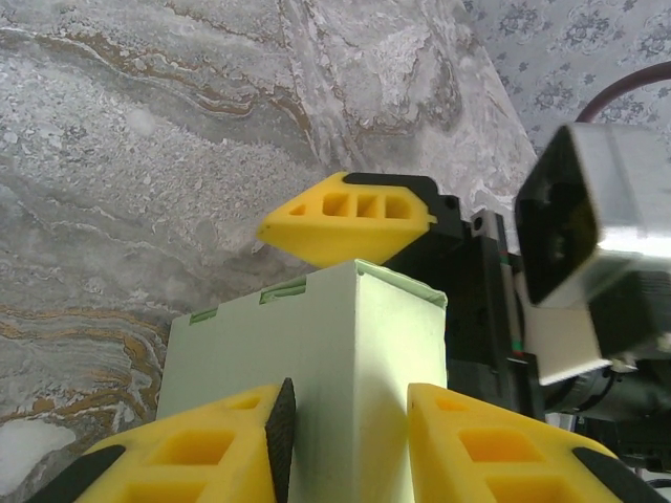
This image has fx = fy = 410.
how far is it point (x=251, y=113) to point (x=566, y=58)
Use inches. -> 19.3 inches
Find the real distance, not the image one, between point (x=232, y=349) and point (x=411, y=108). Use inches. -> 11.1 inches or so.
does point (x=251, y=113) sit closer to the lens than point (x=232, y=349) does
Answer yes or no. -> No
